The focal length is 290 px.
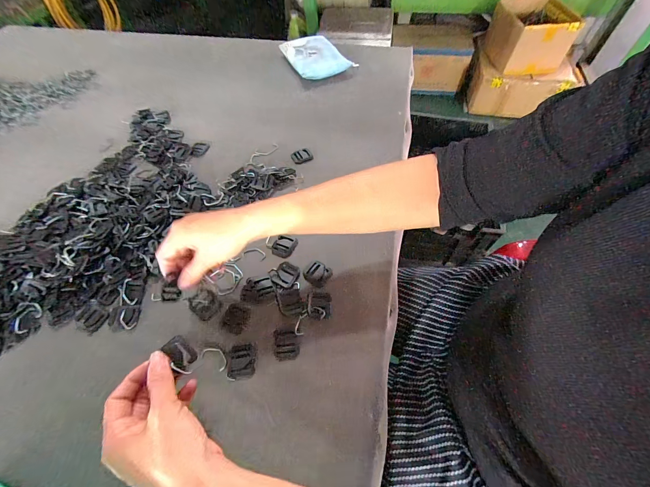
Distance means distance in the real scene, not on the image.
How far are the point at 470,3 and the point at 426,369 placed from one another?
5.686ft

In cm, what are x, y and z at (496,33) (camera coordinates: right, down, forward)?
(78.2, -96.2, 129.3)

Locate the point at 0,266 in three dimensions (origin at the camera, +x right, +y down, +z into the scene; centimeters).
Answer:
(-44.5, 3.1, 39.8)

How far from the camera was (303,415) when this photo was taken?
1.035 ft

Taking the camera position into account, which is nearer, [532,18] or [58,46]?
[58,46]

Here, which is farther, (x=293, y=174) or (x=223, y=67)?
(x=223, y=67)

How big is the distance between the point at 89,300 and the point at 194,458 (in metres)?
0.291

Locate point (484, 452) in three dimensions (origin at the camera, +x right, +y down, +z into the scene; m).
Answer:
(0.186, 0.243, 0.336)

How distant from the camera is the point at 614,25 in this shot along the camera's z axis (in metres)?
1.278

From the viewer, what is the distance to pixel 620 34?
1.320 metres

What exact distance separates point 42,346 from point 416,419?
1.618 feet

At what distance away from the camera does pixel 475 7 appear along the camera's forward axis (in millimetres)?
1406

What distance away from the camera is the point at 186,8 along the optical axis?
6.360 ft

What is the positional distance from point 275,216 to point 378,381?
22.3 centimetres

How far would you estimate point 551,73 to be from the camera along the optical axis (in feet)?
4.158

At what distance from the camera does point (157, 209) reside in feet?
1.460

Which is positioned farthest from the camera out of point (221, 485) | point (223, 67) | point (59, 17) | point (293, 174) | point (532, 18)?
point (59, 17)

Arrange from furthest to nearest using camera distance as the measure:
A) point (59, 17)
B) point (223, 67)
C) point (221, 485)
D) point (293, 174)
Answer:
point (59, 17), point (223, 67), point (293, 174), point (221, 485)

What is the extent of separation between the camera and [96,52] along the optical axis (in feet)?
2.445

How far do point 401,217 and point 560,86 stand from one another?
1523mm

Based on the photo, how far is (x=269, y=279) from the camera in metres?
0.387

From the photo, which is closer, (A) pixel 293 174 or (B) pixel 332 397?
(B) pixel 332 397

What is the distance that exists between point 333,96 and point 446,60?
1143 millimetres
